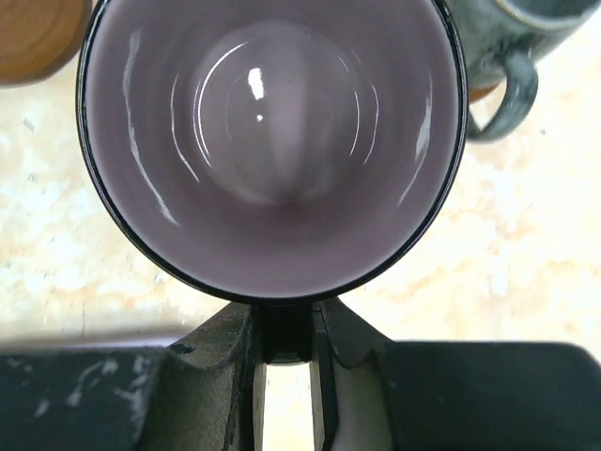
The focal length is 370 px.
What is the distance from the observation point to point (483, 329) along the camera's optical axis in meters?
0.276

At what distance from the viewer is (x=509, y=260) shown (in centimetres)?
27.6

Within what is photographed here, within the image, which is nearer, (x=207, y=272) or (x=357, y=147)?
(x=207, y=272)

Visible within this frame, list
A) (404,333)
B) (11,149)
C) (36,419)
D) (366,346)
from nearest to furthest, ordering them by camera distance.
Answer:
(36,419) < (366,346) < (11,149) < (404,333)

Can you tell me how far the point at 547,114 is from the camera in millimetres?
275

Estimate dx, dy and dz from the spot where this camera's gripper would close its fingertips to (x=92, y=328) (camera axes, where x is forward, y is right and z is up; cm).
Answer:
(8.0, -12.7, -4.2)

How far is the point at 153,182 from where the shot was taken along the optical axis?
0.098 meters

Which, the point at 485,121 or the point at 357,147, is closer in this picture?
the point at 357,147

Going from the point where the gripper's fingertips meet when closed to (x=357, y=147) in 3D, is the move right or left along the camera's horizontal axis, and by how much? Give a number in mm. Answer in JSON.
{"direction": "right", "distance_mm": 21}

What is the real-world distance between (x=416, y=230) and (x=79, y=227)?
21.3 cm

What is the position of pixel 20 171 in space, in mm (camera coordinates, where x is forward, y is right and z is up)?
(217, -167, 34)

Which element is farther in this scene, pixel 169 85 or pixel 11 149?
pixel 11 149

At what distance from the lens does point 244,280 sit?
92 mm

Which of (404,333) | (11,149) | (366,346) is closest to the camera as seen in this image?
(366,346)

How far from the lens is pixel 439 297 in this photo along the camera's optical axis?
0.268m

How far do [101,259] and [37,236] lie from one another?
1.55 inches

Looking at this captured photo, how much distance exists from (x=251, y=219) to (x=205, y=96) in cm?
4.1

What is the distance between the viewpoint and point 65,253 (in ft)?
0.734

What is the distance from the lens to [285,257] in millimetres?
99

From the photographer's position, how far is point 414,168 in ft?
0.309

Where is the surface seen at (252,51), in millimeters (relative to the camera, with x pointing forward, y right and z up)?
(112, -15, 54)

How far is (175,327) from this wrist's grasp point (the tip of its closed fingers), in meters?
0.125

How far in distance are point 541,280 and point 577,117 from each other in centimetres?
12.8

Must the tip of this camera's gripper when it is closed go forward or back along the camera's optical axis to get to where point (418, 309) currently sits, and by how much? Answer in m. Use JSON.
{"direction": "forward", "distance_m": 0.117}

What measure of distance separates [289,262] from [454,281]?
8.24 inches

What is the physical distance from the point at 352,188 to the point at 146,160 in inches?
2.31

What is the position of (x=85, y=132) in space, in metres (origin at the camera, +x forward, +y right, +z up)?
(0.083, -0.049, 0.022)
